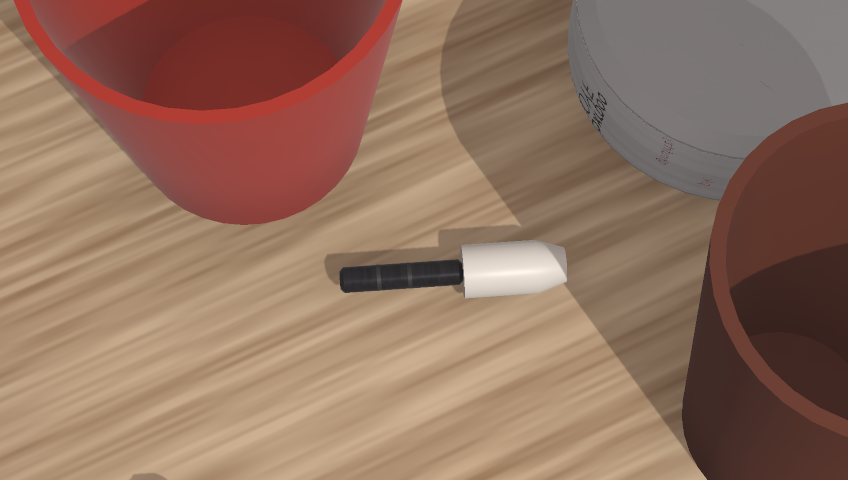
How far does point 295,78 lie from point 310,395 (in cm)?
8.3

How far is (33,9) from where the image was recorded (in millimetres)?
362

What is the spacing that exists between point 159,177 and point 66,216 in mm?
41

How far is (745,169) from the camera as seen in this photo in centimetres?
33.0

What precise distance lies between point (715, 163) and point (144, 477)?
15.5 cm

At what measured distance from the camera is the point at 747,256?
0.374 meters

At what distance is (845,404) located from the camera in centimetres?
42.1

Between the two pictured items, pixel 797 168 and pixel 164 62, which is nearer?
pixel 797 168

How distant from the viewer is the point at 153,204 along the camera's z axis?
0.442 meters

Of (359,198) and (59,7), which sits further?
(359,198)

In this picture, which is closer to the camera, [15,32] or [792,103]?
[792,103]

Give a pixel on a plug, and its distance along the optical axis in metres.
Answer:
(472, 271), 0.423 metres

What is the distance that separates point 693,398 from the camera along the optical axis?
0.387 meters

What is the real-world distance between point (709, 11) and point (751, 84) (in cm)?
2.1

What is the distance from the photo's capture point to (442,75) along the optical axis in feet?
1.494

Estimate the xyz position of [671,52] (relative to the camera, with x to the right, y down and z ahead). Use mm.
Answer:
(59, -45, 419)

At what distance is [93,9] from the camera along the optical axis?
1.348 feet

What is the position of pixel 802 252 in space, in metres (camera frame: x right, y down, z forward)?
(0.083, 0.003, 0.387)
